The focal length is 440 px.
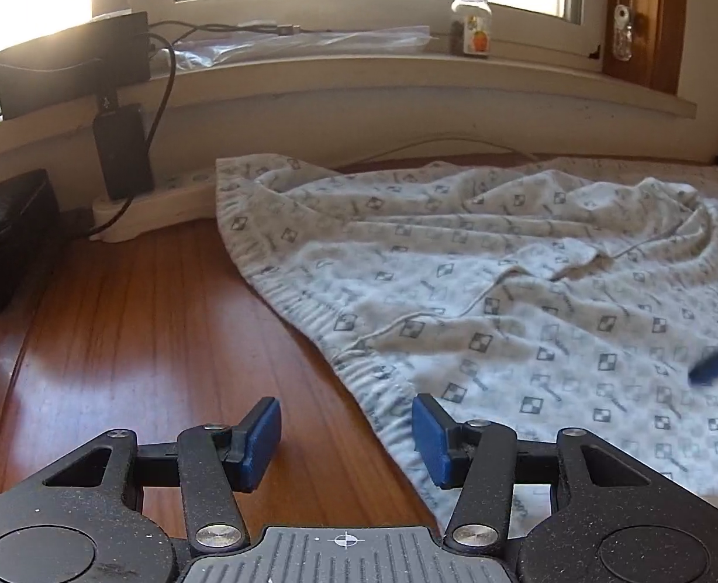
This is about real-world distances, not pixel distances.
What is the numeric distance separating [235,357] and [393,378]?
0.076m

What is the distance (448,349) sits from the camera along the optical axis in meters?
0.203

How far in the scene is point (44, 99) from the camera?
9.46 inches

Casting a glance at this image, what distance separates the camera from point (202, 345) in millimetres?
211

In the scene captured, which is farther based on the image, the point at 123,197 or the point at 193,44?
the point at 193,44

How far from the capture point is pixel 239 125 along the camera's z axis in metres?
0.361

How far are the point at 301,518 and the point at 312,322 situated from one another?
0.103 metres

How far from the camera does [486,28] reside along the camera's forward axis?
16.52 inches

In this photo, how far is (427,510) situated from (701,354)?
181mm

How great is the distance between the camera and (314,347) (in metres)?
0.212

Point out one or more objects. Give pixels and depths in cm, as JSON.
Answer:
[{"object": "wooden table", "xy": [148, 321], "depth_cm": 22.5}, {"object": "pale grey garment", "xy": [512, 282], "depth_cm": 23.3}, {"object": "white power strip", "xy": [148, 204], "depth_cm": 29.6}, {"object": "jar", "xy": [475, 23], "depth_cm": 41.6}]

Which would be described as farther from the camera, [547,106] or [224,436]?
[547,106]

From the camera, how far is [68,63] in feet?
0.766

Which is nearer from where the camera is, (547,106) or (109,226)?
(109,226)

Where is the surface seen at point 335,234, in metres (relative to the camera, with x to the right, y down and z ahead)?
(-0.015, -0.038, 0.290)

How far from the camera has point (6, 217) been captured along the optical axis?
0.222 metres

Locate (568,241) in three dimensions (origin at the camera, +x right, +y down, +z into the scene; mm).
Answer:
(153, -37, 297)

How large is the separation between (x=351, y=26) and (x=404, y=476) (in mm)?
467
